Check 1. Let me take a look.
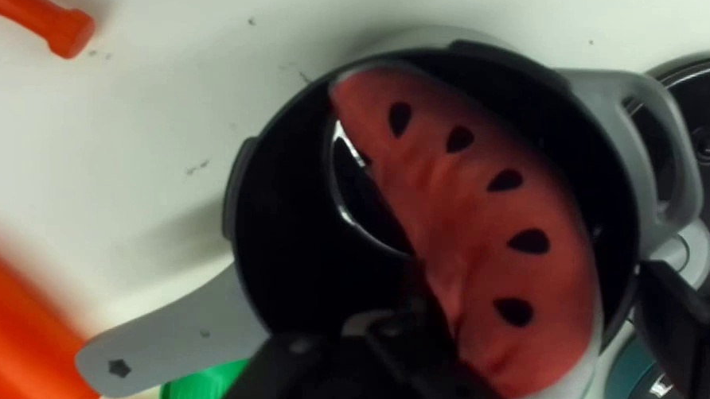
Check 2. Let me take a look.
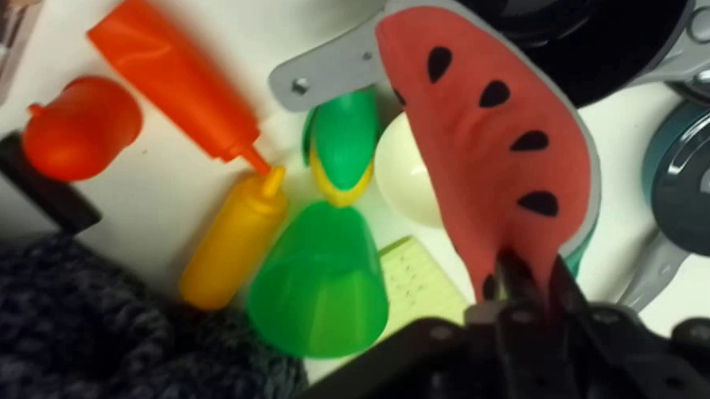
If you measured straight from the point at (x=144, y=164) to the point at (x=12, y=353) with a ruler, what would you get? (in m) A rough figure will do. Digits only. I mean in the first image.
0.09
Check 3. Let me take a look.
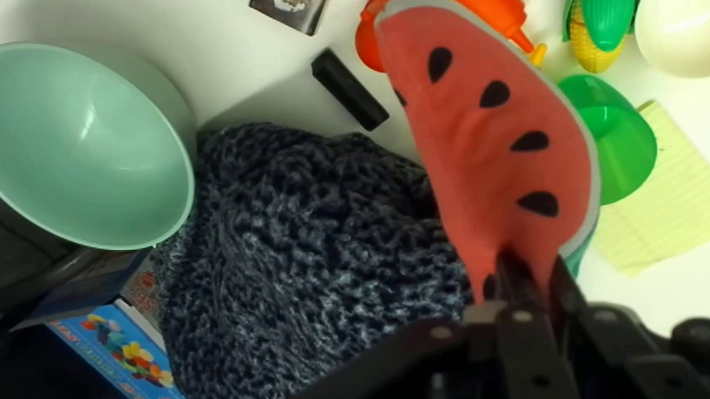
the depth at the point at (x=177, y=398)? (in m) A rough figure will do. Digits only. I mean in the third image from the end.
0.24
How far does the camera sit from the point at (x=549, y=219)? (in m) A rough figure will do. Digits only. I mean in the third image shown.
0.16
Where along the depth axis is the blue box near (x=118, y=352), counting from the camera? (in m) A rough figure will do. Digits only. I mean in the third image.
0.98
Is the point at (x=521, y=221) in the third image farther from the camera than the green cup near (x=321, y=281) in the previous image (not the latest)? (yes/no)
no
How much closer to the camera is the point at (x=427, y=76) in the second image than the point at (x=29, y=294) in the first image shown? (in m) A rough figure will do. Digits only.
0.07
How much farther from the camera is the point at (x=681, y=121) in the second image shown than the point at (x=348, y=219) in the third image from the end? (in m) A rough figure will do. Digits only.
0.08
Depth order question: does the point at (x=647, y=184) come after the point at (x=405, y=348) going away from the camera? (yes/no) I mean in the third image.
yes
